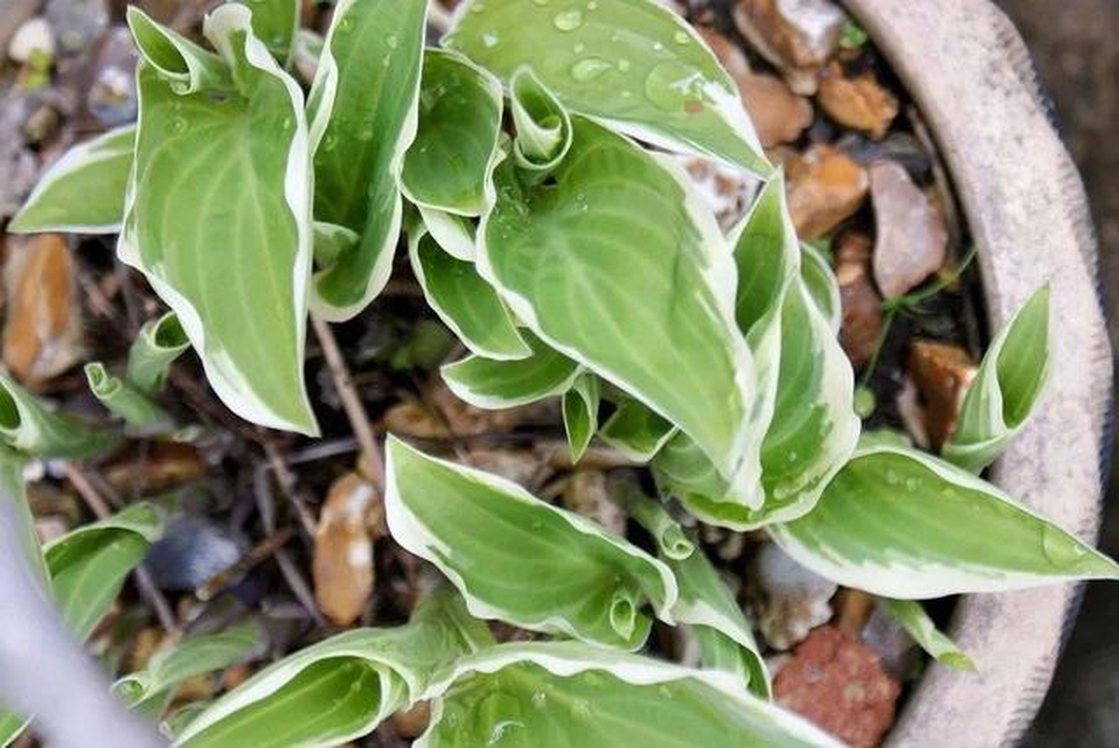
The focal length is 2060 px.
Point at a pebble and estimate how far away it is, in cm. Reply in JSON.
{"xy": [904, 231], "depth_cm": 51.5}
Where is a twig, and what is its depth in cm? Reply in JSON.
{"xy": [352, 404], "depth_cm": 49.5}
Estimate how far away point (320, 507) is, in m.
0.511
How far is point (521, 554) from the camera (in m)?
0.446
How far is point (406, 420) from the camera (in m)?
0.511
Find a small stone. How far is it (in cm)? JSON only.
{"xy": [345, 549], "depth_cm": 49.9}
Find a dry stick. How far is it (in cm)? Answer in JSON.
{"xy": [139, 570], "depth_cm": 50.8}
